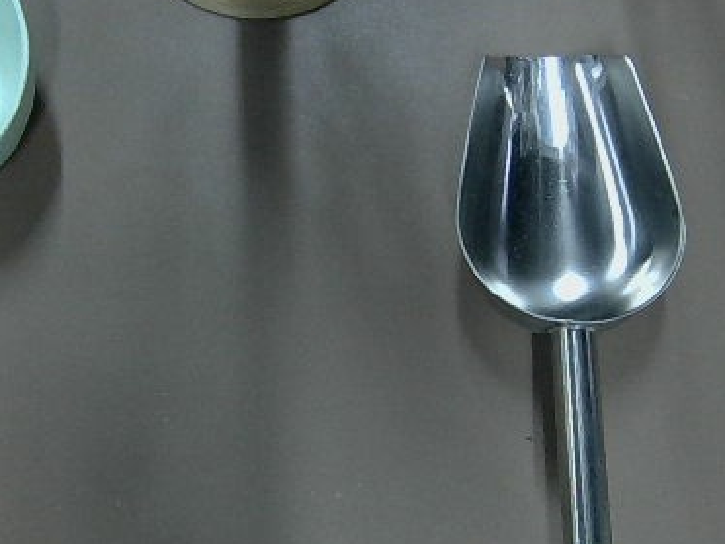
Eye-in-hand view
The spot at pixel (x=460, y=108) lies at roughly 45.3 centimetres from the camera.
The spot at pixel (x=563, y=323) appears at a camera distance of 38.3 centimetres.
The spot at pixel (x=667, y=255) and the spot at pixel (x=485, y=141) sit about 9.4 centimetres from each other.
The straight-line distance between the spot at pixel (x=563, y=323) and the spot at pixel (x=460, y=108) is 12.9 centimetres.
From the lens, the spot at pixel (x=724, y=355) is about 42.7 centimetres away.
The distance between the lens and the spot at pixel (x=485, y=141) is 41.9 centimetres.
